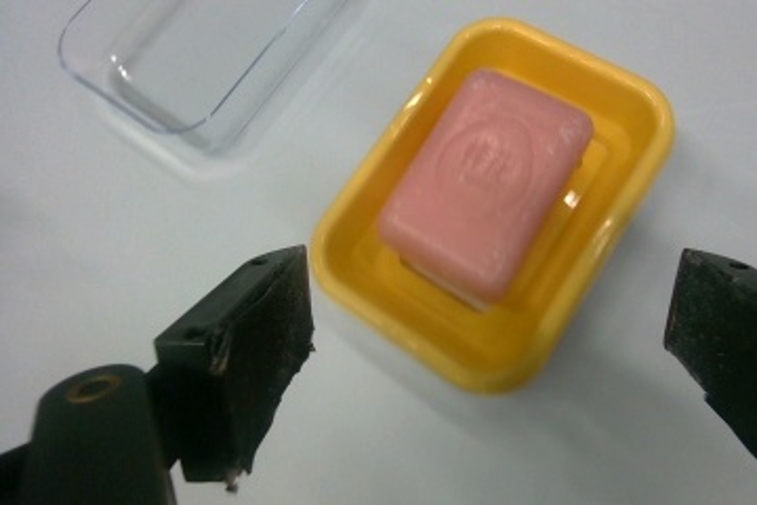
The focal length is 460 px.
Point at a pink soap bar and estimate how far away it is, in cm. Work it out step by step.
Location: (495, 163)
Edge pixels: (429, 277), (535, 91)
Size in the image = √((535 - 429)² + (277 - 91)²) = 214 px
Real size ≈ 7.8 cm
Depth = focal length · real size / size in the image = 460 · 7.8 / 214 = 16.8 cm
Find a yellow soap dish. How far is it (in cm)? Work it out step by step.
Location: (484, 348)
Edge pixels: (398, 343), (589, 56)
Size in the image = √((589 - 398)² + (343 - 56)²) = 345 px
Real size ≈ 12.8 cm
Depth = focal length · real size / size in the image = 460 · 12.8 / 345 = 17.1 cm
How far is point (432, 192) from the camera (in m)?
0.161
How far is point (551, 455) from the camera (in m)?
0.174
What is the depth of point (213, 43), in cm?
23.7
